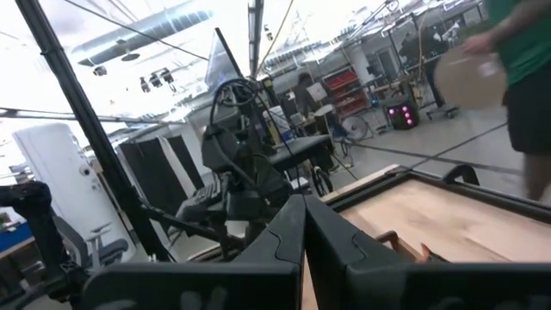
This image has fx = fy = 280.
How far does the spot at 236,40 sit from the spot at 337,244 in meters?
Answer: 4.51 m
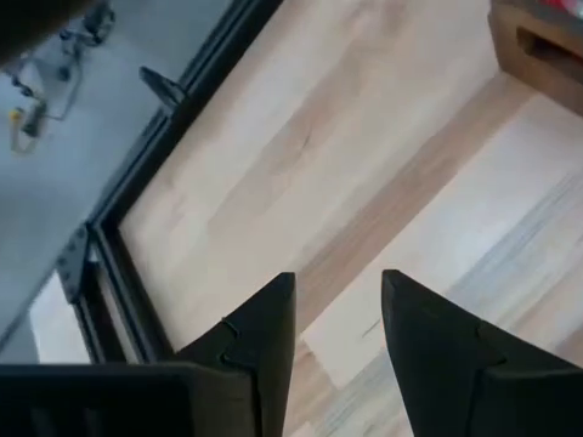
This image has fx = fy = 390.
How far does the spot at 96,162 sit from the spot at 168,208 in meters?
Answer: 2.09 m
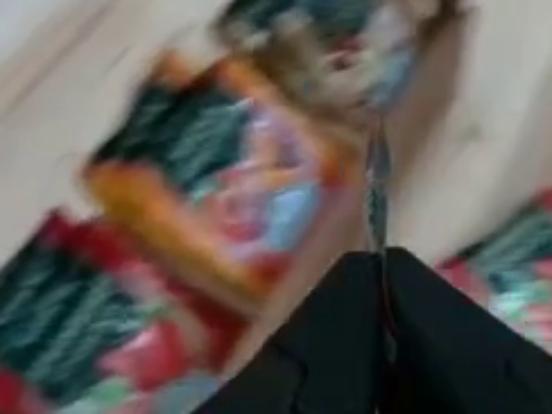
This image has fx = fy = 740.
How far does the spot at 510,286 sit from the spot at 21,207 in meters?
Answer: 0.21 m
